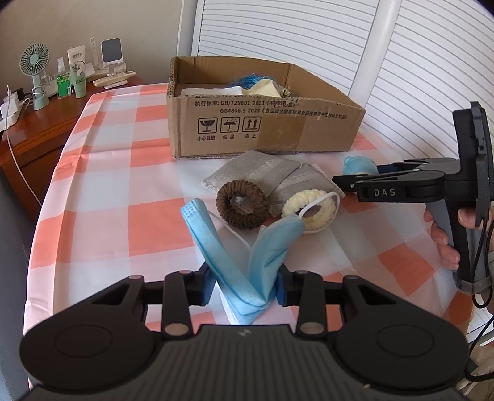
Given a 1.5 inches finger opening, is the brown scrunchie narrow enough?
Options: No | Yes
No
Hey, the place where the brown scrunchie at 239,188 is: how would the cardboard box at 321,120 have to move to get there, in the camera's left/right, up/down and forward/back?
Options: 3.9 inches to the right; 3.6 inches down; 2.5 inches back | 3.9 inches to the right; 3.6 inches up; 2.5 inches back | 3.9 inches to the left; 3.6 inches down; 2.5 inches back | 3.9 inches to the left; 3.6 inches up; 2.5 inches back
3.9 inches to the left; 3.6 inches down; 2.5 inches back
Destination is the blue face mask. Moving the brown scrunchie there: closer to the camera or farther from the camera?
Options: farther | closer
closer
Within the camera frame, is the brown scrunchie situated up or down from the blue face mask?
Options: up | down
up
